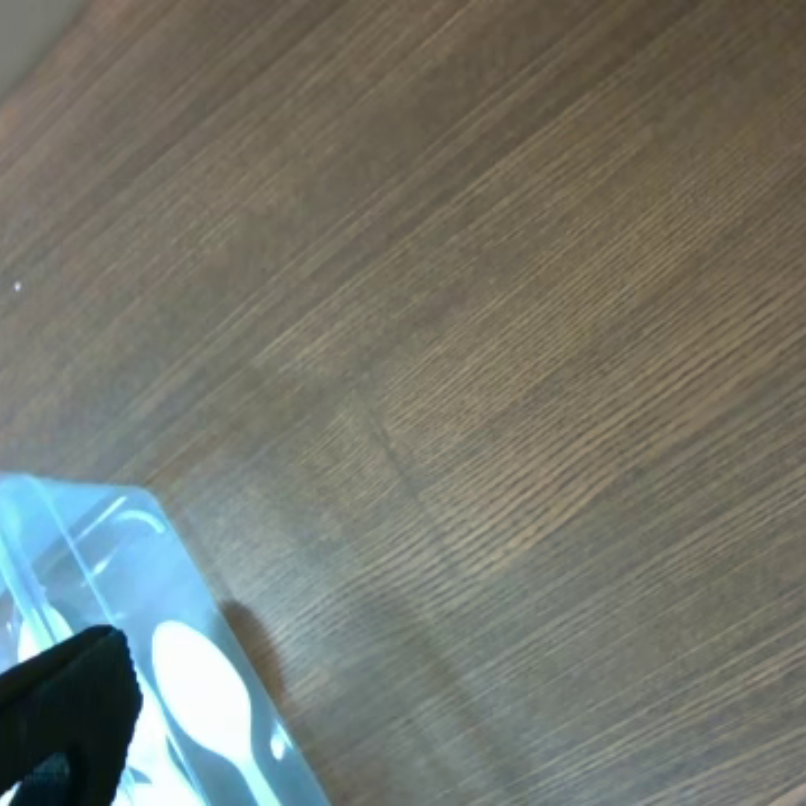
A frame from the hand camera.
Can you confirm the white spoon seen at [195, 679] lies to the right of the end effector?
no
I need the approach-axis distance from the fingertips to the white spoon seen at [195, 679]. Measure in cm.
15.9
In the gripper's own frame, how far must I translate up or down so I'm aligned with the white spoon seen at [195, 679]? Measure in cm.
down: 16.6
